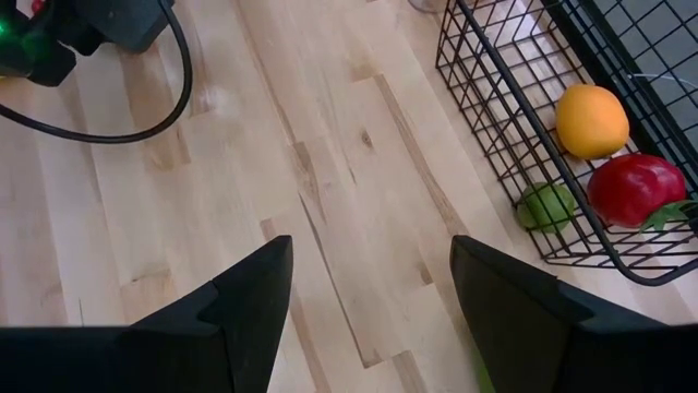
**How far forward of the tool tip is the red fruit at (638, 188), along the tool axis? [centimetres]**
18.7

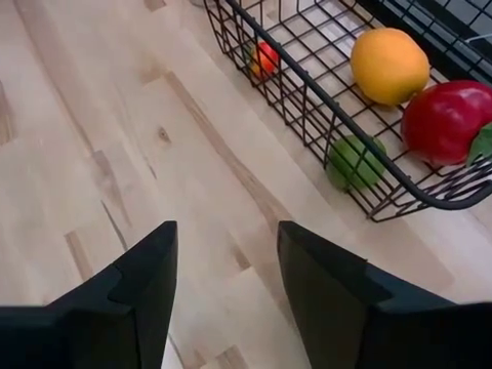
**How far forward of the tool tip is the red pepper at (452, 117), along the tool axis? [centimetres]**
15.6

